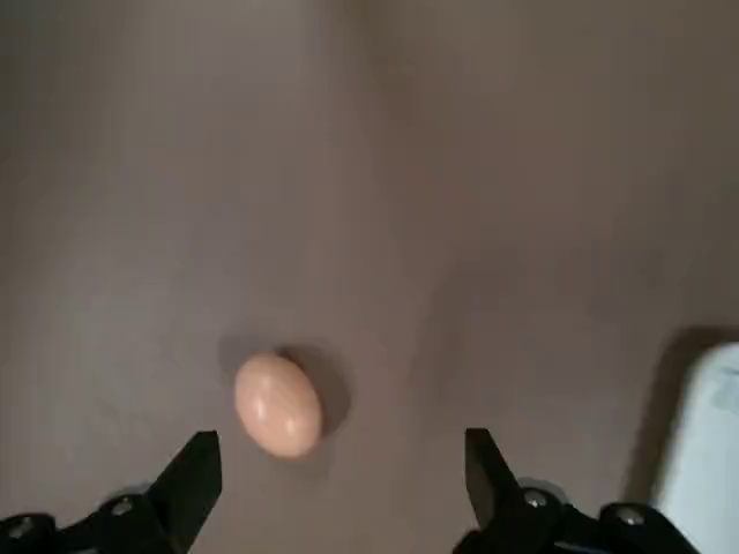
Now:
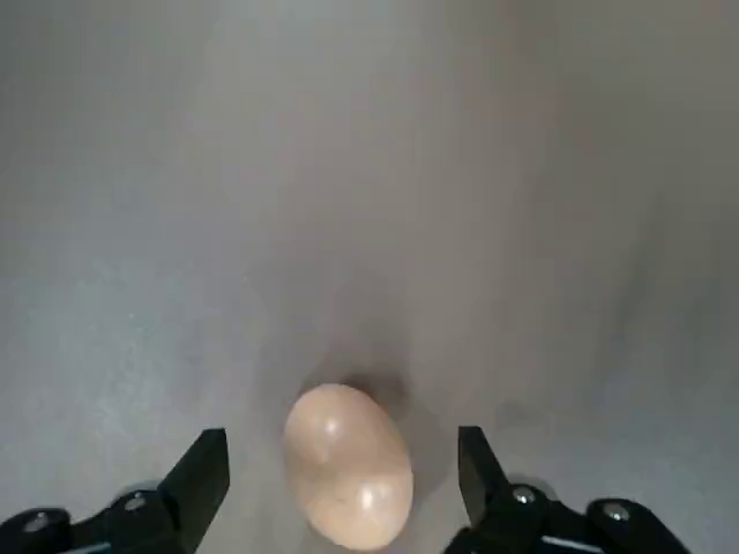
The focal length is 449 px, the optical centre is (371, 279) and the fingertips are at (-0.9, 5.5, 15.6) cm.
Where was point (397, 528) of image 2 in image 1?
[310, 443]
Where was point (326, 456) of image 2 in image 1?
[262, 402]
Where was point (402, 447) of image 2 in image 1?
[312, 392]
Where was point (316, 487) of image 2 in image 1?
[256, 419]
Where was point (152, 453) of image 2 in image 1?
[143, 421]
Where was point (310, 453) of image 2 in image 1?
[252, 400]
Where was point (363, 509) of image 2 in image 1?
[283, 432]
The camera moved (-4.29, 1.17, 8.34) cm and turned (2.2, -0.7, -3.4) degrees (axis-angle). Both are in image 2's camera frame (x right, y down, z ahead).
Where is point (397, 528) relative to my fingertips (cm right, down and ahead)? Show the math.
Match in image 1: (310, 443)
Lens distortion: small
Without the rotation = (310, 443) rotated by (-2.2, 0.7, 3.4) degrees = (304, 459)
Shift in x = 304 − 397 = -93 px
Pixels from centre = 304 − 371 = -67 px
Depth = (focal length × move right − pixels from centre × move ahead) / shift = (449 × (-4.29) − (-67) × 8.34) / (-93) = (-1926.21 − (-558.78)) / (-93) = -1367.43 / (-93) = 14.7 cm
Right of the camera = (x − centre x) × depth / focal length = (397 − 371) × 14.7 / 449 = 0.9 cm
Down from the camera = (y − centre y) × depth / focal length = (528 − 279) × 14.7 / 449 = 8.2 cm
Offset = (right, down, depth) − fingertips = (0.9, 8.2, 14.7) − (-0.9, 5.5, 15.6) = (1.8, 2.7, -0.9) cm
Between the fingers? no
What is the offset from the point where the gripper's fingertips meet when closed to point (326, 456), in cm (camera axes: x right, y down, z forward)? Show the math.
Match in image 1: (262, 402)
Lens distortion: small
Without the rotation = (262, 402) rotated by (-2.2, 0.7, 3.4) degrees = (259, 414)
Shift in x = 259 − 326 = -67 px
Pixels from centre = 259 − 371 = -112 px
Depth = (focal length × move right − pixels from centre × move ahead) / shift = (449 × (-4.29) − (-112) × 8.34) / (-67) = (-1926.21 − (-934.08)) / (-67) = -992.13 / (-67) = 14.8 cm
Right of the camera = (x − centre x) × depth / focal length = (326 − 371) × 14.8 / 449 = -1.5 cm
Down from the camera = (y − centre y) × depth / focal length = (456 − 279) × 14.8 / 449 = 5.8 cm
Offset = (right, down, depth) − fingertips = (-1.5, 5.8, 14.8) − (-0.9, 5.5, 15.6) = (-0.6, 0.3, -0.8) cm
Between the fingers? yes
